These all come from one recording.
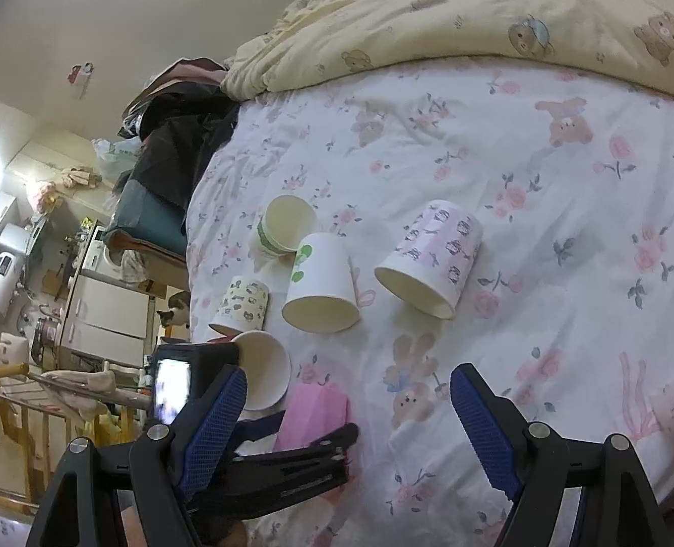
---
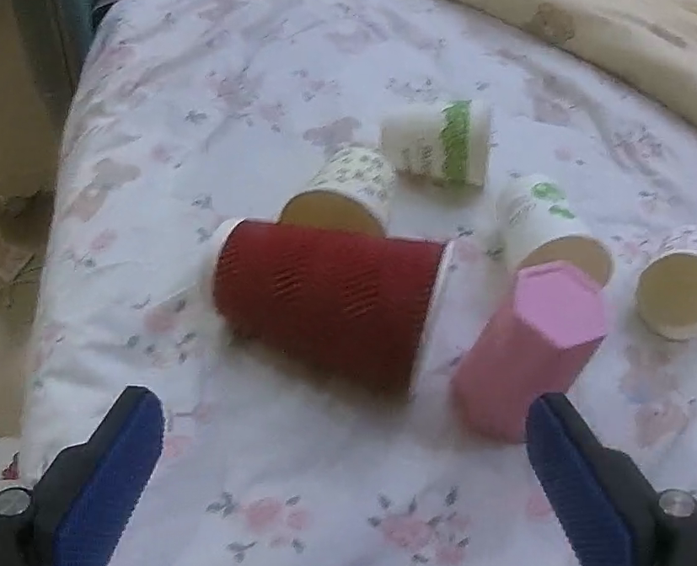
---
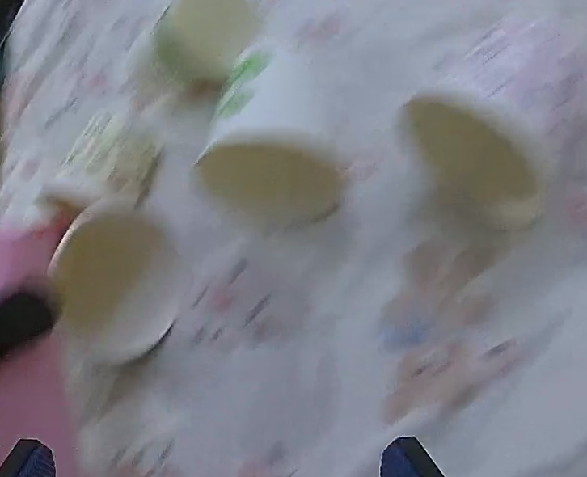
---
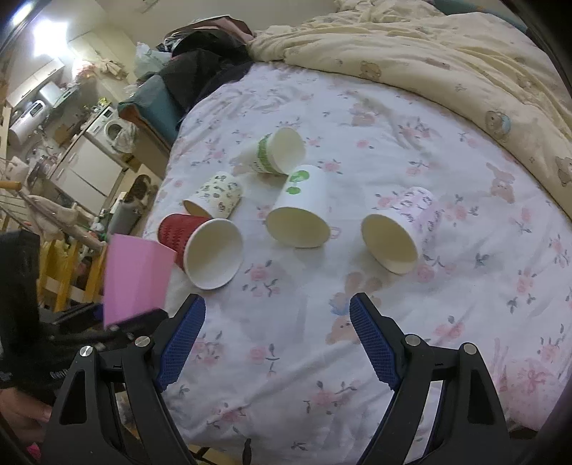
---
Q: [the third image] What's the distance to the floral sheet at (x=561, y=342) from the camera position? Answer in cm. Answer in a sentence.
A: Along the camera's viewing axis, the floral sheet at (x=561, y=342) is 17.2 cm out.
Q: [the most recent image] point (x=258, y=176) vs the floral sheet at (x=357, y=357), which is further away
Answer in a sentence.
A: When point (x=258, y=176) and the floral sheet at (x=357, y=357) are compared by camera distance, the farther is point (x=258, y=176).
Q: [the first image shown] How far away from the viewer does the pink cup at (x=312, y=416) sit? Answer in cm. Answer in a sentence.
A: The pink cup at (x=312, y=416) has a depth from the camera of 23.9 cm.
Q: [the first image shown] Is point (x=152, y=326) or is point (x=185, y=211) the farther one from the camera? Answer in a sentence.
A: Of point (x=152, y=326) and point (x=185, y=211), the camera is farther from point (x=152, y=326).
